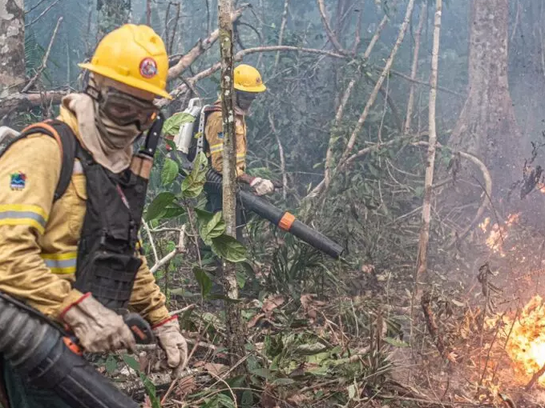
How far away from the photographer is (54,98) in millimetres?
8054

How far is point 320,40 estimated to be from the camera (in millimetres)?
15471

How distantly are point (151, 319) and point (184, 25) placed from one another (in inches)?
629

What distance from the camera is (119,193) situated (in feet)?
9.03

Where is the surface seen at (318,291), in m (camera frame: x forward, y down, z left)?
(6.27, 0.83, -0.44)

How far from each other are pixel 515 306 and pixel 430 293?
105 centimetres

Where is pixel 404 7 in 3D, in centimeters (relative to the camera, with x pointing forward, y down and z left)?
(1534, -445, -299)

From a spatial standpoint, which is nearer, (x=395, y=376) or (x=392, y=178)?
(x=395, y=376)

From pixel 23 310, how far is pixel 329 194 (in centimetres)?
674

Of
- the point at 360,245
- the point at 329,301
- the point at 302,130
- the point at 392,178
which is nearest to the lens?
the point at 329,301

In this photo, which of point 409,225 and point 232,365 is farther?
point 409,225

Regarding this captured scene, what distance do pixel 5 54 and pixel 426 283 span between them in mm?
5767

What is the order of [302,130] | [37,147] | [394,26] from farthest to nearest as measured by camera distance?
1. [394,26]
2. [302,130]
3. [37,147]

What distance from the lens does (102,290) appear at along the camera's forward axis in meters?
2.79

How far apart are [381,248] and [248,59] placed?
6.29 m

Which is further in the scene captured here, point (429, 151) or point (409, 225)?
point (409, 225)

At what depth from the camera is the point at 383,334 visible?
5.21 m

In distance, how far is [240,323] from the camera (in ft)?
14.7

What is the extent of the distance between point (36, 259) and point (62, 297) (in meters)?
0.17

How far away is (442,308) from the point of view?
574 centimetres

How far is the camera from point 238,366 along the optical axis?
4.42 meters

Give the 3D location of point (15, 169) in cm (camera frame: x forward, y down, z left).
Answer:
(247, -13, 95)

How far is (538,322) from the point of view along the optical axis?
18.7 ft
